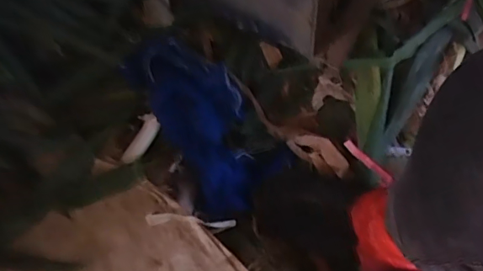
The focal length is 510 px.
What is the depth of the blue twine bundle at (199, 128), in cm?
64.0
